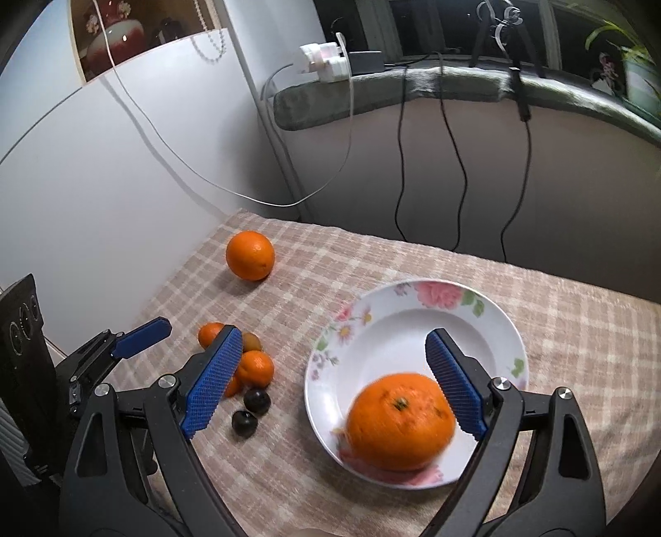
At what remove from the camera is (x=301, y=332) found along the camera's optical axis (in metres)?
0.262

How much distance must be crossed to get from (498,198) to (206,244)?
0.509 metres

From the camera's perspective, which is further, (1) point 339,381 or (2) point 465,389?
(1) point 339,381

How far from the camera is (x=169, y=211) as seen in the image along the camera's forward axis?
1.256 feet

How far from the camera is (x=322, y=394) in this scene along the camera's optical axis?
0.605ft

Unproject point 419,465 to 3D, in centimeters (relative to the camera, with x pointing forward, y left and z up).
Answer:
(11.1, -5.3, -12.5)

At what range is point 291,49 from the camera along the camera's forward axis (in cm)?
46.4

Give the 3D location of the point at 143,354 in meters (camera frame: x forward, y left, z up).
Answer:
(0.285, 0.283, -0.139)

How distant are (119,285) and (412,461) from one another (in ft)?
1.548

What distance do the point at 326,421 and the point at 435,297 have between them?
0.468ft

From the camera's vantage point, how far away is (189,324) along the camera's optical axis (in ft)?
1.012

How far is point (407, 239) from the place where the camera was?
1.624 feet

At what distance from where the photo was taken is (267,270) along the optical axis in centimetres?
32.7

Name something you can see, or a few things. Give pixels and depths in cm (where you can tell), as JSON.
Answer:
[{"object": "flowered white plate", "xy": [413, 330], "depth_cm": 21.9}, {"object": "white wall", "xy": [103, 186]}, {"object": "big orange", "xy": [398, 421], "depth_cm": 12.0}]

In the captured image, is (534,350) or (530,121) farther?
(530,121)

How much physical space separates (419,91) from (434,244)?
0.924ft

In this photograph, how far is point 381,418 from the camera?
0.125 metres

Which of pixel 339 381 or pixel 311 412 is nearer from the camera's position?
pixel 311 412
